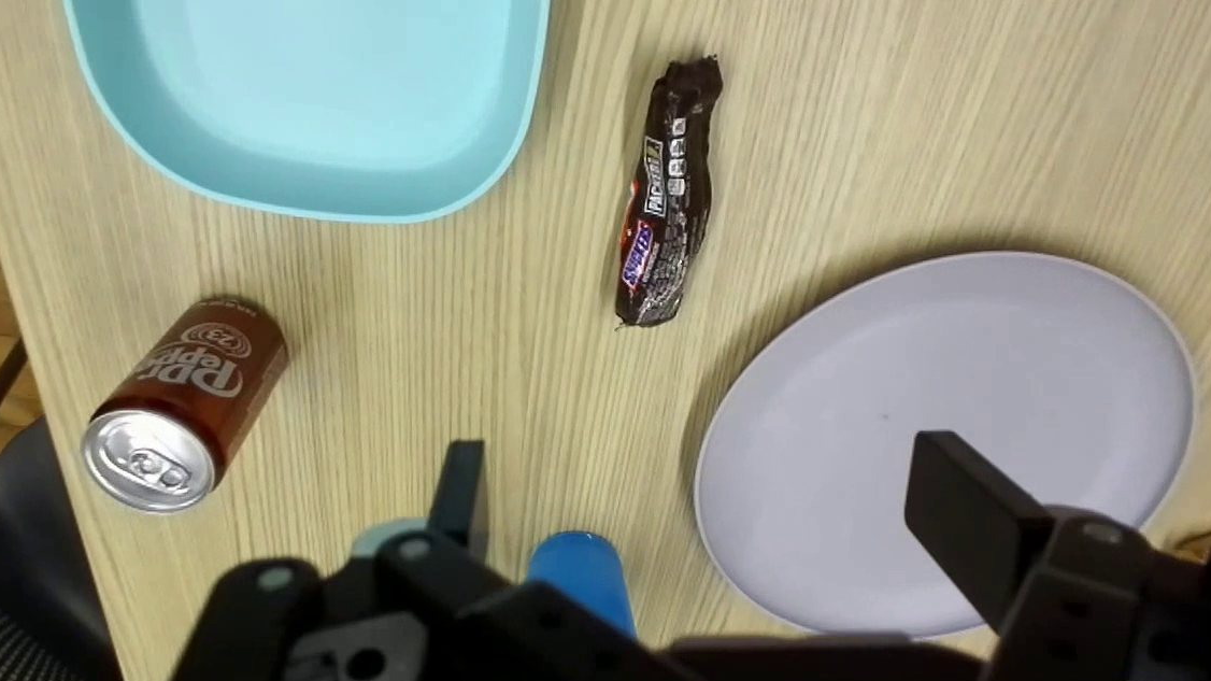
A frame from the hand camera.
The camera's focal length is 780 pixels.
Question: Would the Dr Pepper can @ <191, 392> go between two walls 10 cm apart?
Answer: yes

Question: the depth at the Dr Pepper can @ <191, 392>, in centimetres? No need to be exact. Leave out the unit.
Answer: 33

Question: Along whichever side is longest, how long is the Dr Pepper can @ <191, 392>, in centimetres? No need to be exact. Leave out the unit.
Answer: 11

